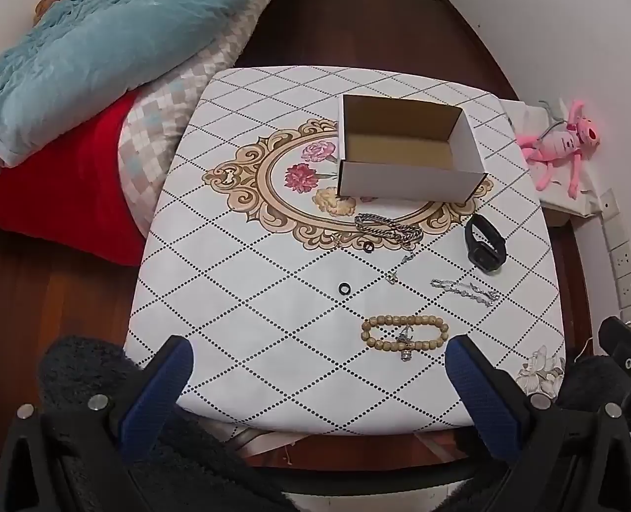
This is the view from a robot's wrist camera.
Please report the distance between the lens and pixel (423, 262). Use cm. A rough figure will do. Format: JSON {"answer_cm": 33}
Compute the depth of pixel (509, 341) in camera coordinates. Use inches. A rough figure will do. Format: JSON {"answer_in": 12}
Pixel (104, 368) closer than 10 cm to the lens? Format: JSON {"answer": false}
